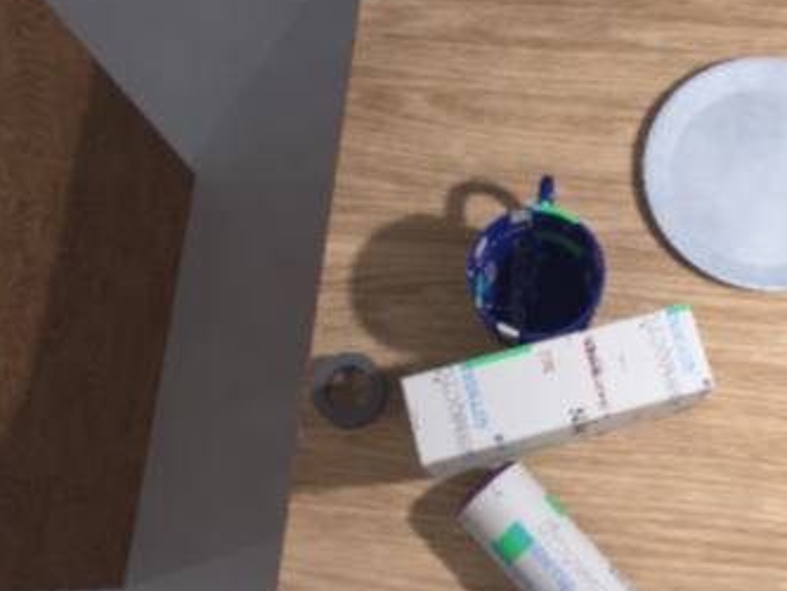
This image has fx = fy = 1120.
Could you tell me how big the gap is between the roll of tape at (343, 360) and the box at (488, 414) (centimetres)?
2.2 centimetres.
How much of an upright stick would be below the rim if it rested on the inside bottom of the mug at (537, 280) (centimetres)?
8.6 centimetres.
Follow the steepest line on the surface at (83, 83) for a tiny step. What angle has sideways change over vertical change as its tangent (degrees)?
0 deg.
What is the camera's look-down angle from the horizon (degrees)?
75 deg.
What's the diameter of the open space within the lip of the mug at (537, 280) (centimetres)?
8.0 centimetres.
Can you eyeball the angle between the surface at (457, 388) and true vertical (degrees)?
90 deg.
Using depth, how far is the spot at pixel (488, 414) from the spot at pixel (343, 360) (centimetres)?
14.5 centimetres.
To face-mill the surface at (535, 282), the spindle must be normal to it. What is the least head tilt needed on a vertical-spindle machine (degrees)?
0 deg.
